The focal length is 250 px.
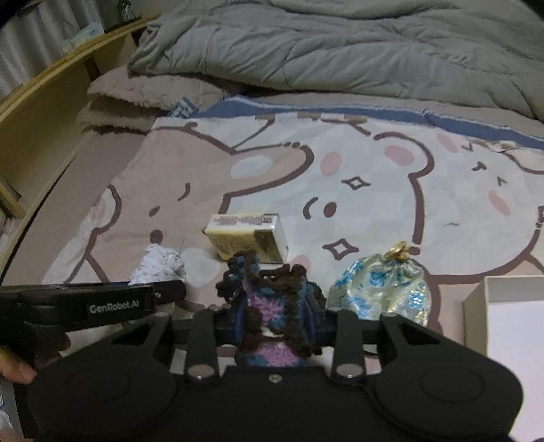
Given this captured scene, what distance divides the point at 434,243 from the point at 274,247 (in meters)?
0.176

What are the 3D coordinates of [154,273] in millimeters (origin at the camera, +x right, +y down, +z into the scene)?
(-98, 30, 184)

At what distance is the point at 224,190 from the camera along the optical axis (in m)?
0.350

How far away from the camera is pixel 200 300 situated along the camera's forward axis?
0.832ft

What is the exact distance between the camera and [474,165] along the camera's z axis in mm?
295

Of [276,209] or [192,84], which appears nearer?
[276,209]

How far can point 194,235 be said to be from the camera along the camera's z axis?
31.3 cm

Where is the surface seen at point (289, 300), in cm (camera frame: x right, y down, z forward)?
(0.5, 3.0, 11.8)

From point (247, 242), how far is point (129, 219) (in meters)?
0.236

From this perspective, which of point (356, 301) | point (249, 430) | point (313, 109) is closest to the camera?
point (249, 430)

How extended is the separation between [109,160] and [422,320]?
2.236 feet

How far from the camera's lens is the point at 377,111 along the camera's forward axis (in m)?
0.413

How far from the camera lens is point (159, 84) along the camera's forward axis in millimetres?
488

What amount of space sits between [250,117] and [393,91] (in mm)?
341

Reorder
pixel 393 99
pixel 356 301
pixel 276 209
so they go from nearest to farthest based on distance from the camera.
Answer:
1. pixel 356 301
2. pixel 276 209
3. pixel 393 99

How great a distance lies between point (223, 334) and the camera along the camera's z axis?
9.1 centimetres

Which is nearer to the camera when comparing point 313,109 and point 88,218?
point 88,218

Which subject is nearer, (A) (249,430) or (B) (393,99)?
(A) (249,430)

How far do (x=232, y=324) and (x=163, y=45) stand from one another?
63.3 cm

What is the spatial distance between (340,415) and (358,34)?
2.476 ft

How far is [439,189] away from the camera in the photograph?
0.281m

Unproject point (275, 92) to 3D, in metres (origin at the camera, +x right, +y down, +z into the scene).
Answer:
(-0.005, -0.358, 0.560)

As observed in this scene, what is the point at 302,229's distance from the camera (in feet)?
0.924
